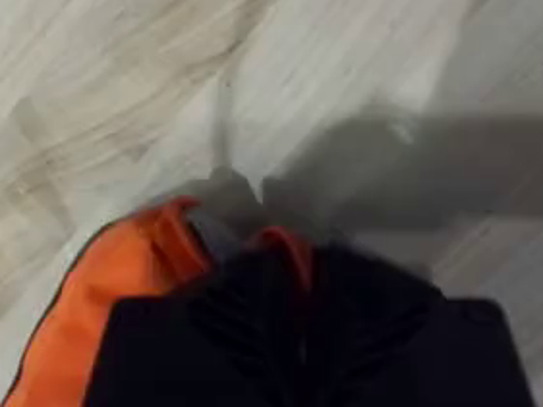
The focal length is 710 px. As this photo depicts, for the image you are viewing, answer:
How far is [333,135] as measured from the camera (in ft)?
0.713

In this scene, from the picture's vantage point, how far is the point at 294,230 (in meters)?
0.227

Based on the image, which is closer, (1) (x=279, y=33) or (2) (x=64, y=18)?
(1) (x=279, y=33)

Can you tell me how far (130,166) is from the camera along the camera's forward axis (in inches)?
9.50

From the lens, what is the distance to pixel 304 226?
226 millimetres

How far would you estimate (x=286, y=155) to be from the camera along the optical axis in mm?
223

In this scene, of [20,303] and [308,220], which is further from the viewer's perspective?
[20,303]

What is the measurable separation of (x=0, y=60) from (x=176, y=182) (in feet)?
0.251

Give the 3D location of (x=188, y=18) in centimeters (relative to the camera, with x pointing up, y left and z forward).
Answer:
(5.9, 2.6, 22.5)

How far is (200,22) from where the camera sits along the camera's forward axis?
224 millimetres

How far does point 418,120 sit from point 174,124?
0.079 metres

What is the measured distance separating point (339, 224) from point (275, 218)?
21mm

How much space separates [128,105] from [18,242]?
0.226 feet

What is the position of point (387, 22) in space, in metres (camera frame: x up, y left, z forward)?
(0.053, -0.034, 0.206)

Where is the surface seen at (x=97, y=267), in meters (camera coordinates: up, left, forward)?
(-0.020, 0.054, 0.224)

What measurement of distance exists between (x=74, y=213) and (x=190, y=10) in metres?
0.082

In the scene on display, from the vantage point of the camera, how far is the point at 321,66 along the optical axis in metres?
0.215

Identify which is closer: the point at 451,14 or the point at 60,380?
the point at 451,14

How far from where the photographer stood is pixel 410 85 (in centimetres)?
20.7

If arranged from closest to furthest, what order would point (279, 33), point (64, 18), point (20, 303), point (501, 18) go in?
1. point (501, 18)
2. point (279, 33)
3. point (64, 18)
4. point (20, 303)

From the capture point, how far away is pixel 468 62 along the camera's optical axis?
0.201 m

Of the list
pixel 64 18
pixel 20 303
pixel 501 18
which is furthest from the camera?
pixel 20 303

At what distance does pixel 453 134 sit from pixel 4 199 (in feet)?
0.525
